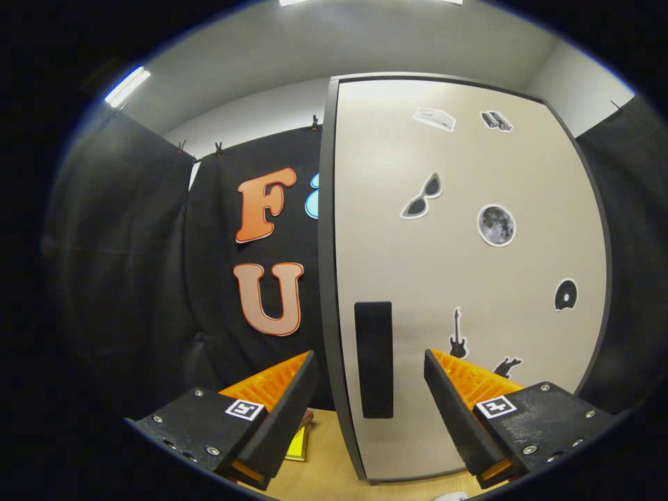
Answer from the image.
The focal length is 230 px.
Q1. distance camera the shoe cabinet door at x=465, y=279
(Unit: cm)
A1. 19.0

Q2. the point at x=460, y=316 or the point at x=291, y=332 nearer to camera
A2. point at x=460, y=316

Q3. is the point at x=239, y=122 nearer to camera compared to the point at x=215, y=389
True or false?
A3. false

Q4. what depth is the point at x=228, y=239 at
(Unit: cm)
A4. 86.5

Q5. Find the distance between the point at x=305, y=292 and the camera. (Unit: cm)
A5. 74.3

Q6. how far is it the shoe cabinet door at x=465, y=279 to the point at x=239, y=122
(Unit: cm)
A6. 143.4

